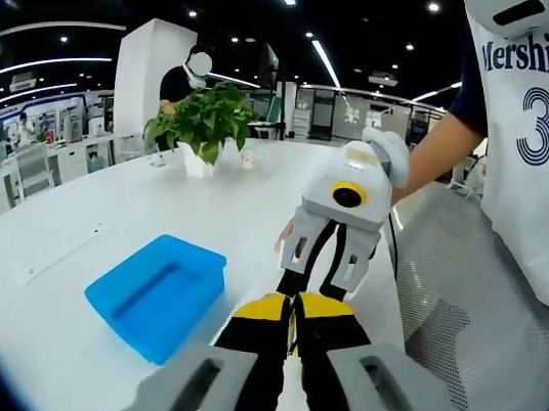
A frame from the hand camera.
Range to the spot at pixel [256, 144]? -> 1.52 m
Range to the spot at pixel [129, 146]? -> 2.34 m
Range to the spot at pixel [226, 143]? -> 1.50 m
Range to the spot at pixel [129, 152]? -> 2.29 m
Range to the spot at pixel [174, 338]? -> 0.18 m
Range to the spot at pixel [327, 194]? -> 0.16 m
